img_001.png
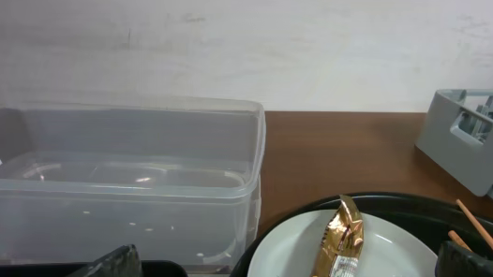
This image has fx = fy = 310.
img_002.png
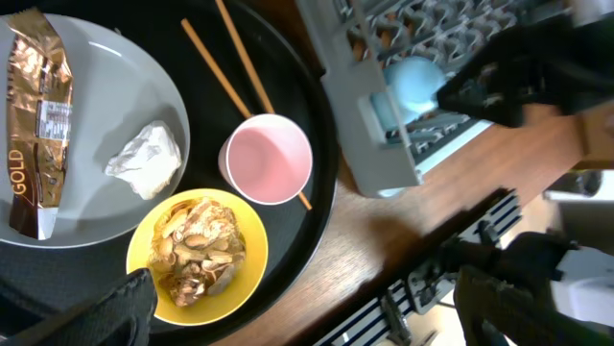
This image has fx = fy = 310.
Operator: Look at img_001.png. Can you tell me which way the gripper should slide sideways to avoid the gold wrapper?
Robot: left
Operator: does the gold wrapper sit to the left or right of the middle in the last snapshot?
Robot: left
